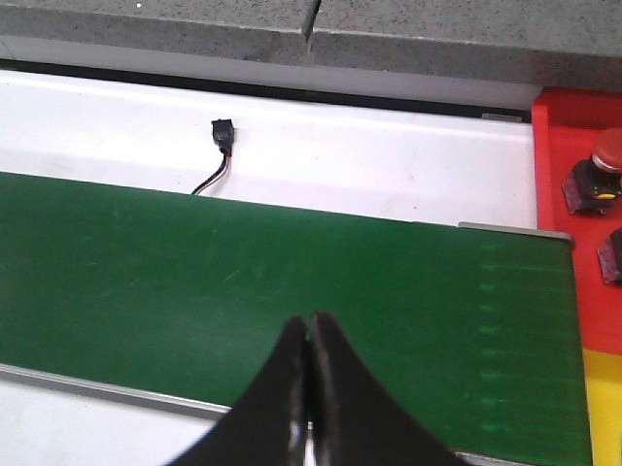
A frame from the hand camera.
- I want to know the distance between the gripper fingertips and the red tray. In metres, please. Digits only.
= 0.384
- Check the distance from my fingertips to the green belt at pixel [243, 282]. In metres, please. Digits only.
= 0.222
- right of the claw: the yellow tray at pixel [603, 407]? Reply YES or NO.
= YES
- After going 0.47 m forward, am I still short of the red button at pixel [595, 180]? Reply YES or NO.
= NO
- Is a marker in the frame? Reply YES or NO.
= NO
